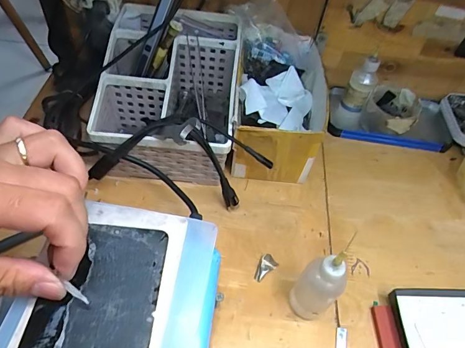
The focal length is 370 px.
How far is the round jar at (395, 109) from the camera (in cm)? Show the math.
Edge pixels: (363, 110), (421, 110)
Actual size ≈ 7.9 cm
Apparent size = 421 − 363 = 58 px
Distance = focal length × actual size ÷ apparent size = 370 × 7.9 ÷ 58 = 50.4 cm
